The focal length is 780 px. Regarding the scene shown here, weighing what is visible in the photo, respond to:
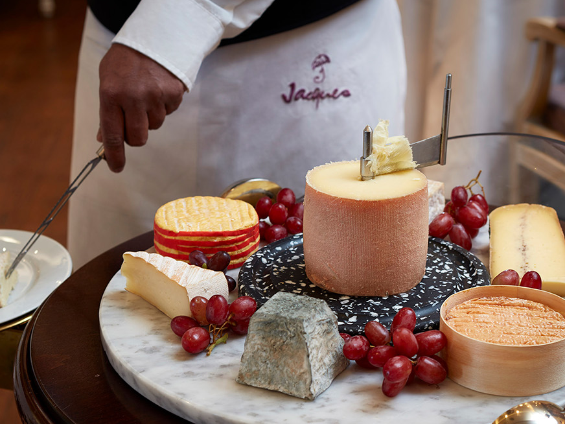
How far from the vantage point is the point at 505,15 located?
2.29 meters

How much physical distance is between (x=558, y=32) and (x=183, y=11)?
1456mm

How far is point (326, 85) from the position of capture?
1259mm

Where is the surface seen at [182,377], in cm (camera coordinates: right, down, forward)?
(-9, 15, 68)

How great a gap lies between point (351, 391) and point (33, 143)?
10.5 feet

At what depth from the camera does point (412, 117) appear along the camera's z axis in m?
2.56

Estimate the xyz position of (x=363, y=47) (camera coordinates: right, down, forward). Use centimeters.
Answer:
(13, -27, 127)

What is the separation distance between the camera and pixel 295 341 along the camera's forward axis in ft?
2.11

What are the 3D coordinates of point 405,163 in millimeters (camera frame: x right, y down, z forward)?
(128, -51, 809)

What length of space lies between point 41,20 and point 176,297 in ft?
17.6

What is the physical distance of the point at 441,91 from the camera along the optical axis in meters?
2.38

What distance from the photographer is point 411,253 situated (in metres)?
0.79

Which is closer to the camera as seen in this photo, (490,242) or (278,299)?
(278,299)

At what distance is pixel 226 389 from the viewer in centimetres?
67

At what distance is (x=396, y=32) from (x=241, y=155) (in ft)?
1.18

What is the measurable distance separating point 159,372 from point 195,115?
0.62 meters

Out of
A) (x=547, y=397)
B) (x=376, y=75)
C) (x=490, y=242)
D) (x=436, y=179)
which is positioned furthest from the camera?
(x=376, y=75)

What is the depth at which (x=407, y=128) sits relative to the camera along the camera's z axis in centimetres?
258

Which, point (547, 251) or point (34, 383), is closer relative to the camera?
point (34, 383)

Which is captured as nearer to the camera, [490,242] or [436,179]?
[490,242]

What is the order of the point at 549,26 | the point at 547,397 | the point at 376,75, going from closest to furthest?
the point at 547,397
the point at 376,75
the point at 549,26

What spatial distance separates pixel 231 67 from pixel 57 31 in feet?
14.9

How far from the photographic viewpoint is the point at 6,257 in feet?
3.10
